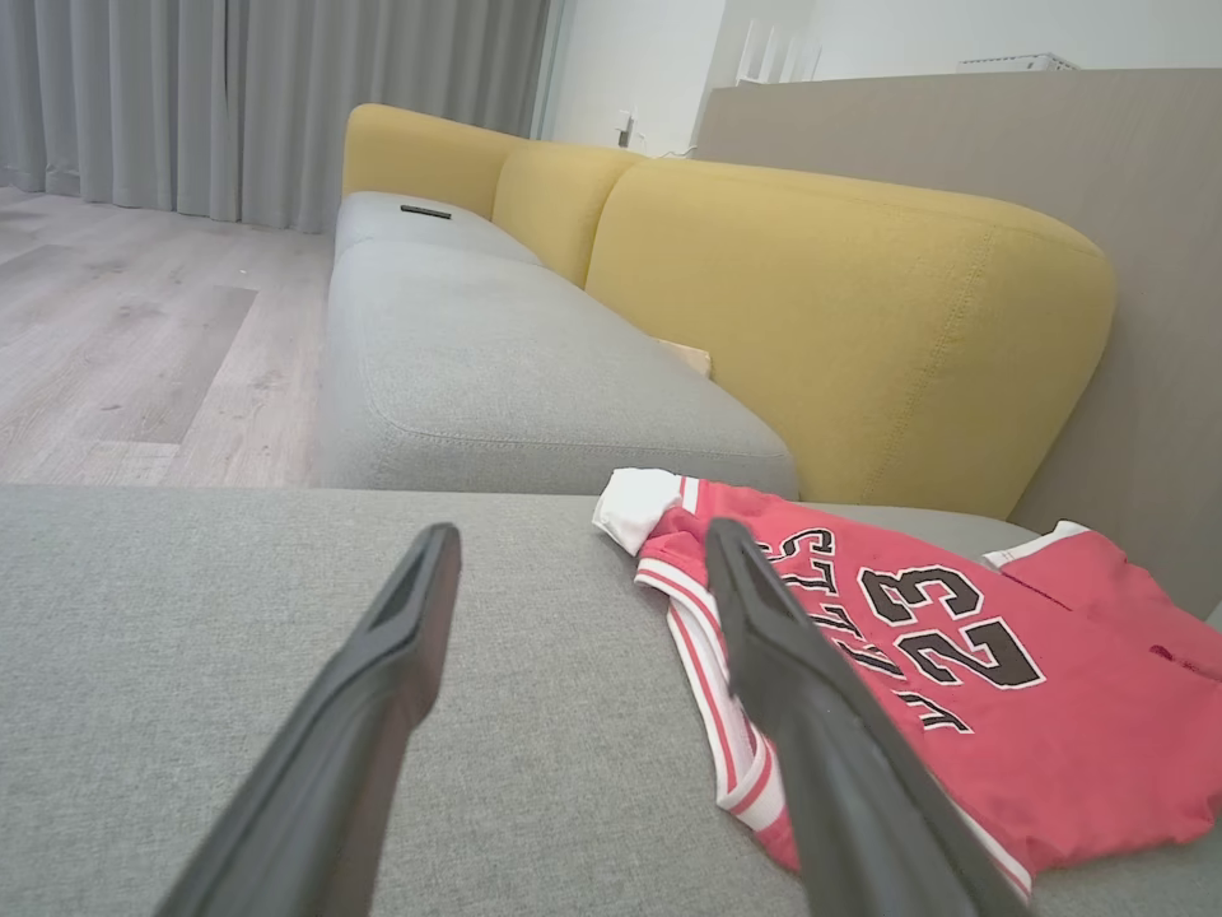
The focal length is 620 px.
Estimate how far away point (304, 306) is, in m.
2.085
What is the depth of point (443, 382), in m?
0.689
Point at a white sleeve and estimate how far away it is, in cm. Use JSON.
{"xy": [643, 488], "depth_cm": 38.9}
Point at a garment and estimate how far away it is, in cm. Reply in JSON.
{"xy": [1095, 721], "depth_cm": 32.6}
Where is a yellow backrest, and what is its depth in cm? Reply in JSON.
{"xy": [891, 307], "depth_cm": 75.0}
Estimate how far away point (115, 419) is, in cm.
115.1
